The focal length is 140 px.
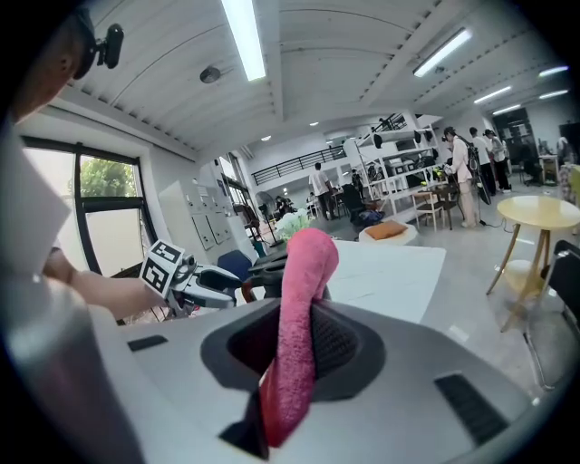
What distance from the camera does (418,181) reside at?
172.62 inches

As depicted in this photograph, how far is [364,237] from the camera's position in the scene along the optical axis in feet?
6.389

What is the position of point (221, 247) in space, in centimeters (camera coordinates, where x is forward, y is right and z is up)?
(180.5, -104.4, -25.3)

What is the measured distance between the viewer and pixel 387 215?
2416mm

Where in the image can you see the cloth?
[297,326]

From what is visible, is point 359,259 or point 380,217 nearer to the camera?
point 359,259

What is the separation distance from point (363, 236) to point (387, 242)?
451 mm

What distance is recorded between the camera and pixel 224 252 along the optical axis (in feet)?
5.988

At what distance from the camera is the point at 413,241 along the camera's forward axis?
1440mm

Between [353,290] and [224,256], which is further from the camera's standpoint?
[224,256]

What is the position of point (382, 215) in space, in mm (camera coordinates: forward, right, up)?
(2158, 1544, 262)

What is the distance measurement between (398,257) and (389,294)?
21.6 centimetres

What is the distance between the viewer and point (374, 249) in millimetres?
604

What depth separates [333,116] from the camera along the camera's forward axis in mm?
2303

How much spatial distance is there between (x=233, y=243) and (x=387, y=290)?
2.265 metres

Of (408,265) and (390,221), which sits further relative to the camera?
(390,221)

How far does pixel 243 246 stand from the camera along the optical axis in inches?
97.78

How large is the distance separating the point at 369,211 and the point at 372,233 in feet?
1.554
